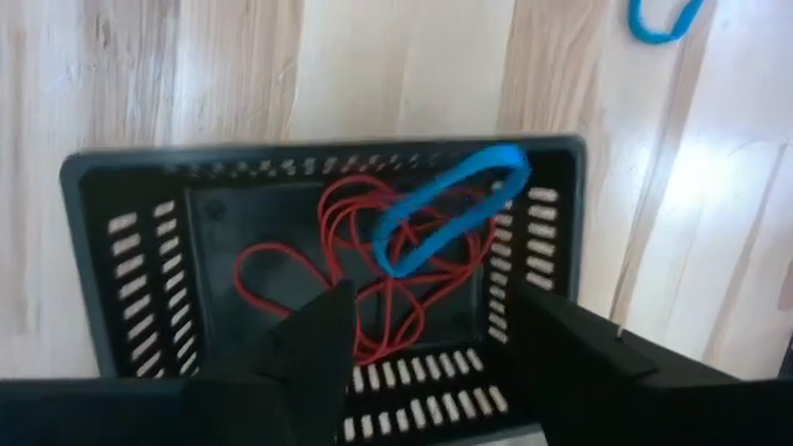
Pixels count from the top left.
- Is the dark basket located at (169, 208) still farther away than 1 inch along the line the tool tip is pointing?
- yes
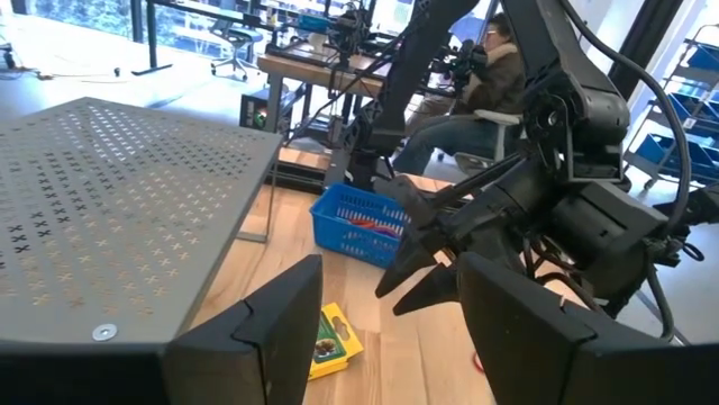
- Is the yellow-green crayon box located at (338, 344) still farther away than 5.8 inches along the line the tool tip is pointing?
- yes
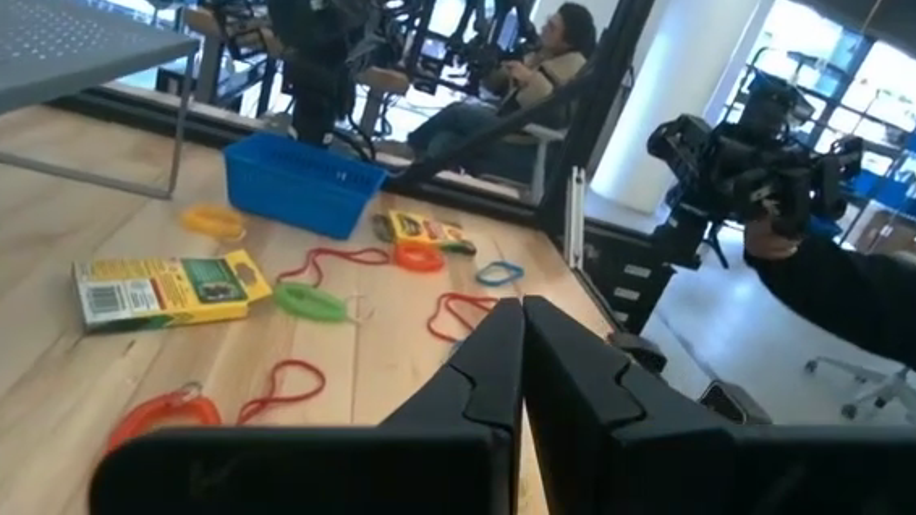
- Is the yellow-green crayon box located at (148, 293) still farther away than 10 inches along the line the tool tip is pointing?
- no
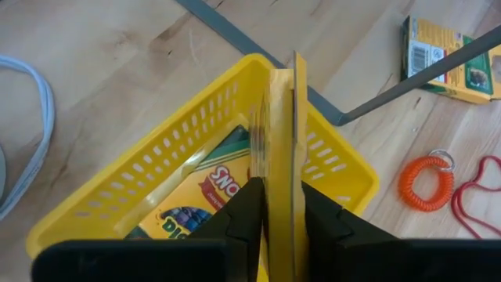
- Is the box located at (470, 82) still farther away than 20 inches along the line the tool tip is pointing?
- no
